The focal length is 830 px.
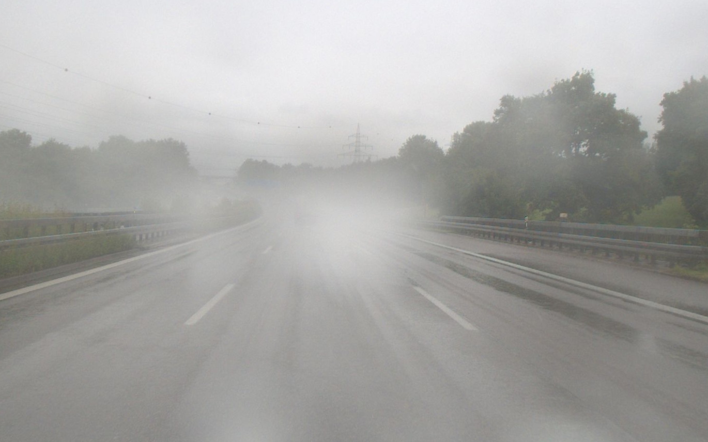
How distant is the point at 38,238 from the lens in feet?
65.9

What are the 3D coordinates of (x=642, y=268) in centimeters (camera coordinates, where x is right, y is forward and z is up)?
(815, 2382, -126)

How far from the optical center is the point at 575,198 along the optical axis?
50894 mm

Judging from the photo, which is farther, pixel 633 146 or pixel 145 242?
pixel 633 146

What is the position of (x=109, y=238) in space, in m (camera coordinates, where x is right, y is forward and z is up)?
(-7.64, 25.92, -0.52)

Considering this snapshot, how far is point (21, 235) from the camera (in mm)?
20242

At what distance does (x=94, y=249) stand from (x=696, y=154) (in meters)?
50.4

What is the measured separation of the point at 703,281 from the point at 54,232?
672 inches

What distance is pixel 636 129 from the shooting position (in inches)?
1992

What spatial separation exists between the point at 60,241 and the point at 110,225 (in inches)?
239

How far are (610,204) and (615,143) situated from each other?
3.94m

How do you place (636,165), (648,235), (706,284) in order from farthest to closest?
1. (636,165)
2. (648,235)
3. (706,284)

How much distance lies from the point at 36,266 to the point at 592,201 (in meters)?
42.2

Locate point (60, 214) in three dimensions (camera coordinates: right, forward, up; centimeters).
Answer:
(-932, 2630, 20)

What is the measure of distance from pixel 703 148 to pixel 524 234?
3038 centimetres

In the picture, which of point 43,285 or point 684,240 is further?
point 684,240

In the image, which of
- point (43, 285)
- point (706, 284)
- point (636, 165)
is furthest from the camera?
point (636, 165)

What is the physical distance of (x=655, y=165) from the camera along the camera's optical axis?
50629 mm

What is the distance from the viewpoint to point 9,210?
2298 centimetres

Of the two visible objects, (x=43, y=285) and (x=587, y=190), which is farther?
(x=587, y=190)

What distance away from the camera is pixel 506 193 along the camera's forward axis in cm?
6173

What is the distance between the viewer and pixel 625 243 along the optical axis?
26.6 meters

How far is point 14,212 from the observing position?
20.5 m
